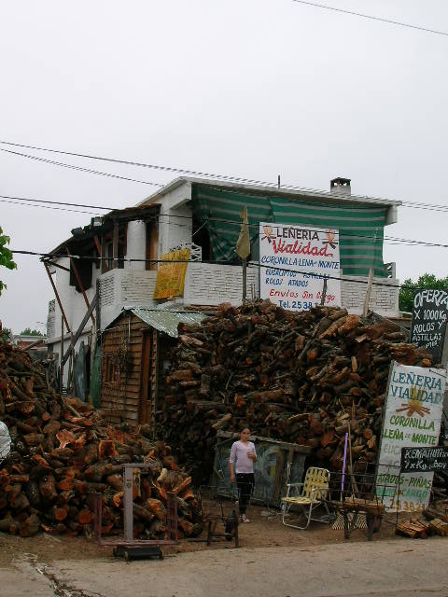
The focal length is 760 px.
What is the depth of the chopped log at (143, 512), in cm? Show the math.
Opposite edges: (133, 509), (153, 517)
Actual span ≈ 28.5 cm
Apparent span = √((153 − 133)² + (517 − 509)²) = 22 px
Depth = focal length × actual span ÷ apparent span = 760 × 28.5 ÷ 22 = 984.5 cm
